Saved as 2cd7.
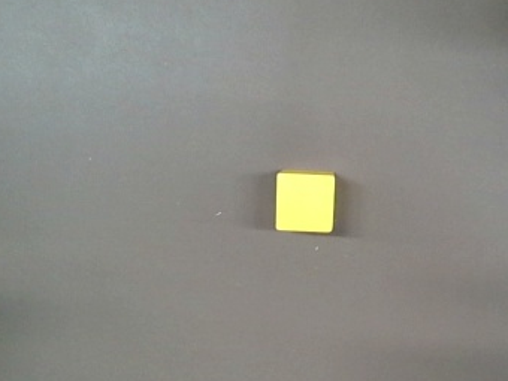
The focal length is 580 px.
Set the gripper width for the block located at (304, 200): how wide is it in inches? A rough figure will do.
2 in
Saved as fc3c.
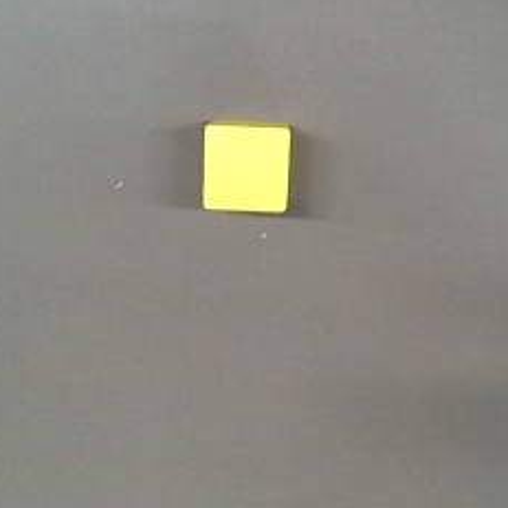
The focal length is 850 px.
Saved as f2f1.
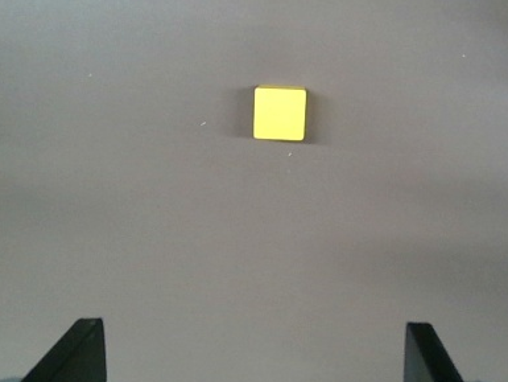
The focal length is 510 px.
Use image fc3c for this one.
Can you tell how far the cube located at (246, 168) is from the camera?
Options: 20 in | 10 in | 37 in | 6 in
20 in
